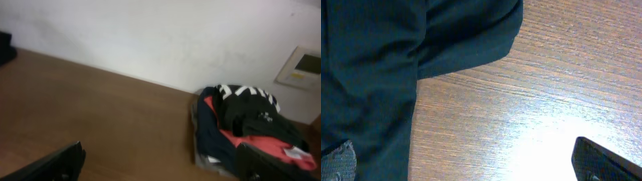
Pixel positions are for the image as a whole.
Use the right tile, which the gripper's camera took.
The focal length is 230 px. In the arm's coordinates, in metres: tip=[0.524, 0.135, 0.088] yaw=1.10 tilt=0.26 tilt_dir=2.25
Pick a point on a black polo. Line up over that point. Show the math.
Black polo: at (334, 49)
Where the gripper would land: (452, 87)
Error right in the image ~ -0.080 m
Error up in the image ~ 0.034 m
Image right, in the arm's axes = (cos(yaw), sin(yaw)) = (cos(1.10), sin(1.10)) = (0.454, 0.891)
Image up, in the arm's axes = (-sin(yaw), cos(yaw)) = (-0.891, 0.454)
Move = error right * image right + error up * image up = -0.080 * (0.454, 0.891) + 0.034 * (-0.891, 0.454) = (-0.067, -0.056) m
Target = tip + move = (0.524, 0.135) + (-0.067, -0.056) = (0.457, 0.079) m
Length of the move = sqrt((-0.067)**2 + (-0.056)**2) = 0.087 m
Lined up to begin with (within 0.02 m)? 0.087 >= 0.02, so no
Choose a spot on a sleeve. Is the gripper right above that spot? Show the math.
Sleeve: at (472, 21)
Where the gripper would land: (452, 87)
Error right in the image ~ 0.013 m
Error up in the image ~ 0.053 m
Image right, in the arm's axes = (cos(yaw), sin(yaw)) = (cos(1.10), sin(1.10)) = (0.454, 0.891)
Image up, in the arm's axes = (-sin(yaw), cos(yaw)) = (-0.891, 0.454)
Move = error right * image right + error up * image up = 0.013 * (0.454, 0.891) + 0.053 * (-0.891, 0.454) = (-0.041, 0.036) m
Target = tip + move = (0.524, 0.135) + (-0.041, 0.036) = (0.483, 0.171) m
Length of the move = sqrt((-0.041)**2 + 0.036**2) = 0.055 m
Lined up (within 0.02 m)? 0.055 >= 0.02, so no
